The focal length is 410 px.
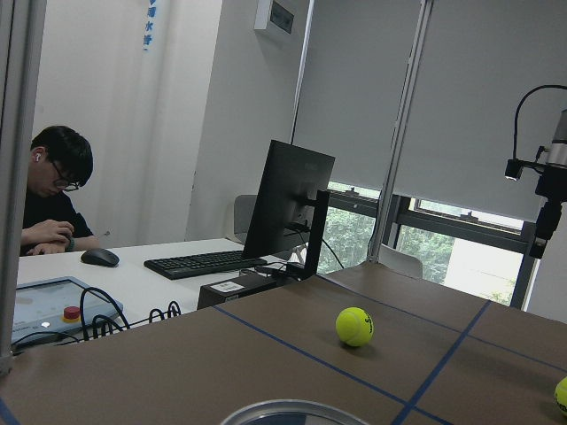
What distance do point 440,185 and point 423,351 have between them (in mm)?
1934

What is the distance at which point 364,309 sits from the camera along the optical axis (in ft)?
3.122

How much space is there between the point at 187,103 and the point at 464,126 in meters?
1.649

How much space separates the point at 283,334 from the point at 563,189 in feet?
1.914

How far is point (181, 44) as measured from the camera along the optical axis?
239.6 cm

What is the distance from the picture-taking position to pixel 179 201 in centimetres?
242.0

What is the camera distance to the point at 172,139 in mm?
2446

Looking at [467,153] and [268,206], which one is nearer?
[268,206]

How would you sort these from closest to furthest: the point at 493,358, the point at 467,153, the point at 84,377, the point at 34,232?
the point at 84,377
the point at 493,358
the point at 34,232
the point at 467,153

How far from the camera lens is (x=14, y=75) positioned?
43.2 centimetres

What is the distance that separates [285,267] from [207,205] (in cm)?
113.6

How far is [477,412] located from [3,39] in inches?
30.17

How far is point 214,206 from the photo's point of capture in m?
2.546

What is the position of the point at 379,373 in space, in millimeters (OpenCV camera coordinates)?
(156, 258, 666)

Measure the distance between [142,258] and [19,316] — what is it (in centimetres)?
56.3

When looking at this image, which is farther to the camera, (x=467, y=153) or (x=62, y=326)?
(x=467, y=153)

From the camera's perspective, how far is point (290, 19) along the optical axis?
8.901 ft

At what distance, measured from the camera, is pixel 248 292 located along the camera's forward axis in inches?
40.79

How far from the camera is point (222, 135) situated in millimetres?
2483

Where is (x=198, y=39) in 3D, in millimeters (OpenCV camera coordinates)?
(-484, -997, 2336)

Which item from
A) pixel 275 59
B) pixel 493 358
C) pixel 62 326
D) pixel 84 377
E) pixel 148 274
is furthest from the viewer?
pixel 275 59

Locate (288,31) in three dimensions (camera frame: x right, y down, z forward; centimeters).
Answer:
(3.4, -121.8, 273.2)

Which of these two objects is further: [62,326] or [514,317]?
[514,317]
